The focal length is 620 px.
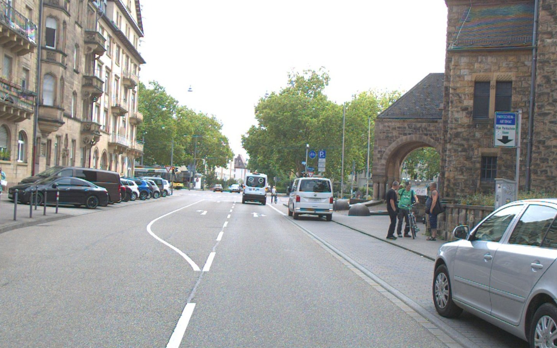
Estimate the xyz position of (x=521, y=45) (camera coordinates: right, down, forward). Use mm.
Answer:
(9267, -4677, 24038)

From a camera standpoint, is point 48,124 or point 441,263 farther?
point 48,124

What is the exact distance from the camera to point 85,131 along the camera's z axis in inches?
2042

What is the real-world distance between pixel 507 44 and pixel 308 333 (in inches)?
824

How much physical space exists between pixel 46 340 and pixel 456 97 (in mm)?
21838

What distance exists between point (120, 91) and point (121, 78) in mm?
1279

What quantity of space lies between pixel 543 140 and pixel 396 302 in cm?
1543

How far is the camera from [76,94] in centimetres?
5008

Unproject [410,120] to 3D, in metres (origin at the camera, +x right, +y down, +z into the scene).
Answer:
(10.17, -3.94, 48.21)

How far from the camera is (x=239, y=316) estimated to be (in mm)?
7078

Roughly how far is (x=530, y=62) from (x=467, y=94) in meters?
2.54

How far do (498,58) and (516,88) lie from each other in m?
1.33

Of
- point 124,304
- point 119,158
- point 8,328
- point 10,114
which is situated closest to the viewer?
point 8,328

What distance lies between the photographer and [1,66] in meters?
33.5

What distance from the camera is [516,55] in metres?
24.3

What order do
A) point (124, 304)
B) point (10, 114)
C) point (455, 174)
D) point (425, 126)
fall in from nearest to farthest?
point (124, 304), point (455, 174), point (10, 114), point (425, 126)

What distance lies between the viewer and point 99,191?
30.8 m

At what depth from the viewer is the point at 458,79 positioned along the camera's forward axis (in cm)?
2504

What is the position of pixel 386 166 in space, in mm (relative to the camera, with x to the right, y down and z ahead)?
(8497, -548, 49201)

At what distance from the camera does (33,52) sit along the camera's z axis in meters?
35.7

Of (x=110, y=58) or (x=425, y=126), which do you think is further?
(x=110, y=58)

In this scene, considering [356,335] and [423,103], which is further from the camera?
[423,103]

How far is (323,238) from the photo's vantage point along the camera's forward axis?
60.0ft
